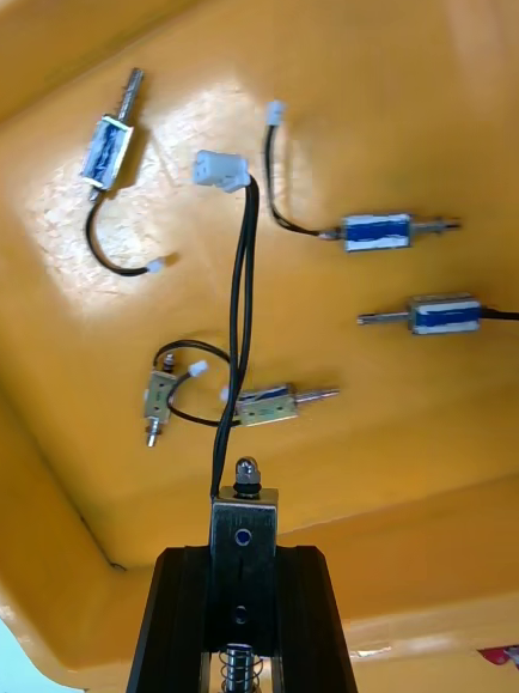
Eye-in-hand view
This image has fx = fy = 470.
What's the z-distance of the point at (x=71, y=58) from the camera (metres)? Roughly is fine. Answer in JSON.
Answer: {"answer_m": 0.20}
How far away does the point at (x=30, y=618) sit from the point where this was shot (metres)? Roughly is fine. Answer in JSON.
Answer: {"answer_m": 0.25}
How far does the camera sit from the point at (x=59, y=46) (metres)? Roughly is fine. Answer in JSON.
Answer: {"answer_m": 0.18}
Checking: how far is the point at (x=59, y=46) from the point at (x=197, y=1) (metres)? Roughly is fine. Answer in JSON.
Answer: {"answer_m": 0.06}
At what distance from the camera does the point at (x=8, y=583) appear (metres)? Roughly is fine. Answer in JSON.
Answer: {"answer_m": 0.25}
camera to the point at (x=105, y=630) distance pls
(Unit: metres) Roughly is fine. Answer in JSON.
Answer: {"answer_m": 0.28}
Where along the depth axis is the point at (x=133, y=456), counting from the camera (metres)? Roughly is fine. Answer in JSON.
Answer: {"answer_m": 0.28}
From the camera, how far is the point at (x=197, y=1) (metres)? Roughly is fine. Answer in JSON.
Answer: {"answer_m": 0.19}
